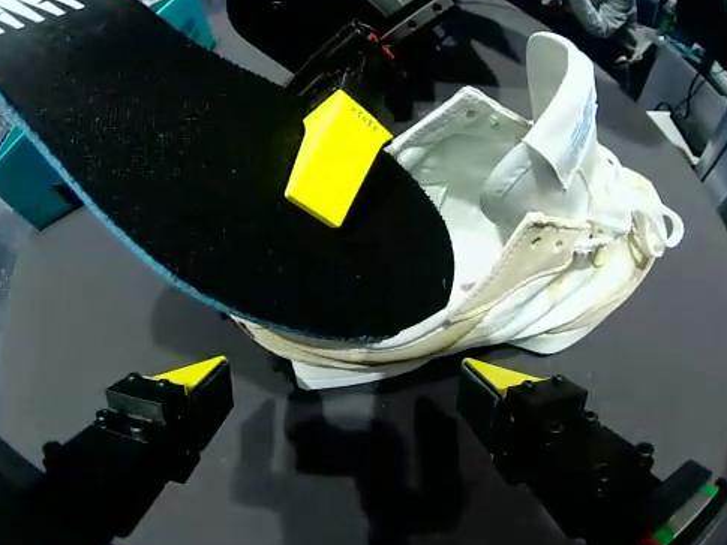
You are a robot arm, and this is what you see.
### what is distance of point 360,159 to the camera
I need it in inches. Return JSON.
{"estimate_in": 3.9}

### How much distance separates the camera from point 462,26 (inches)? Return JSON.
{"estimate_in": 14.3}

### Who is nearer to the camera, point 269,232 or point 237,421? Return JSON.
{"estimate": "point 269,232"}

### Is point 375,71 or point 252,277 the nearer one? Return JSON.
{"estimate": "point 252,277"}

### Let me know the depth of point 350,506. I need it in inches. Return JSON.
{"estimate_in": 5.9}

